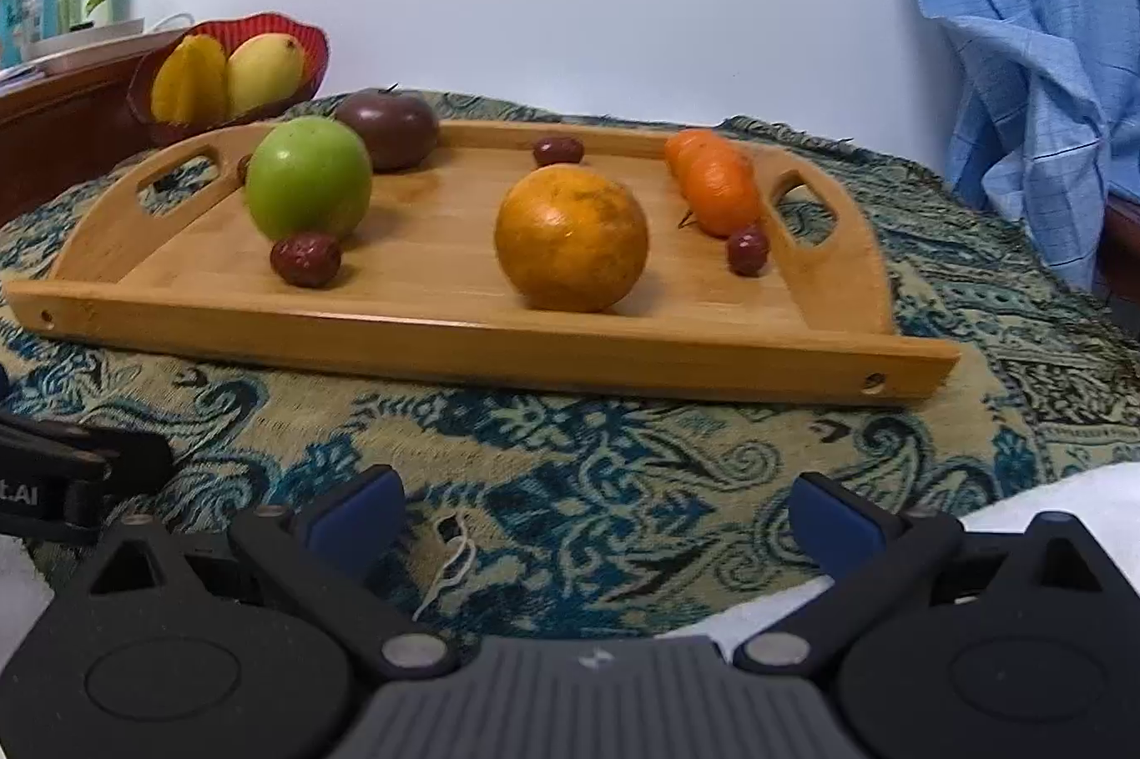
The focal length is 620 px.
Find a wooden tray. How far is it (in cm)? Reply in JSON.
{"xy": [473, 327], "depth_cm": 18.3}
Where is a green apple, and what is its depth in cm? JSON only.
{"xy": [311, 176], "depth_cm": 23.0}
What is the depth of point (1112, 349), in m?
0.268
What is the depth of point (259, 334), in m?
0.186
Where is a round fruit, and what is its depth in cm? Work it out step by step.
Position in the image: (571, 233)
Opposite edges: (495, 231), (647, 244)
Apparent size = √((647 − 495)² + (244 − 231)²) = 153 px
Real size ≈ 5.1 cm
Depth = focal length × real size / apparent size = 620 × 5.1 / 153 = 20.7 cm
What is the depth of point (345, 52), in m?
0.702
